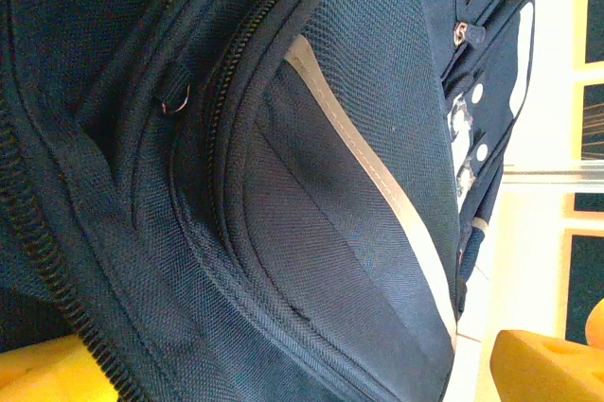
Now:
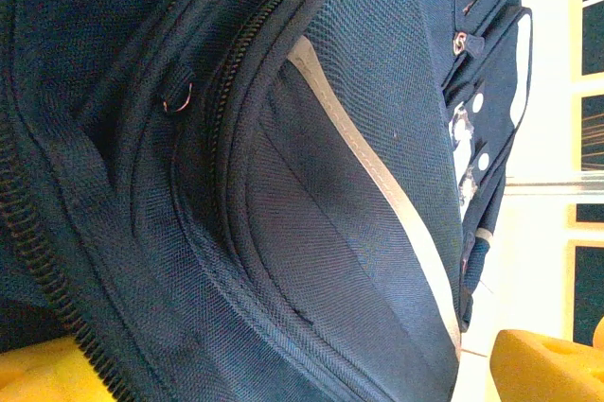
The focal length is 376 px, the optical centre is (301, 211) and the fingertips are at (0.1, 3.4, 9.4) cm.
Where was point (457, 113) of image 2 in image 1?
[456, 104]
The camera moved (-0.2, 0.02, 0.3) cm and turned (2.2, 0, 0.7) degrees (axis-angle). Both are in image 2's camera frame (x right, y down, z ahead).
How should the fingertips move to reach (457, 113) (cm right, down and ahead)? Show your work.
Same point in image 1: (456, 104)
Lens distortion: small
Without the rotation = (456, 104) rotated by (-2.2, 0, -0.7) degrees = (453, 118)
Disparity in y = 118 - 113 = 5 px, too small to triangulate
Depth by eye ≈ 25.6 cm
Right of the camera ≈ 10.8 cm
Down from the camera ≈ -6.8 cm
From the fingertips = (right, down, depth) - fingertips = (10.8, -6.8, 25.6) - (0.1, 3.4, 9.4) = (10.7, -10.2, 16.2) cm
If I closed now, would that point be between the fingertips? no
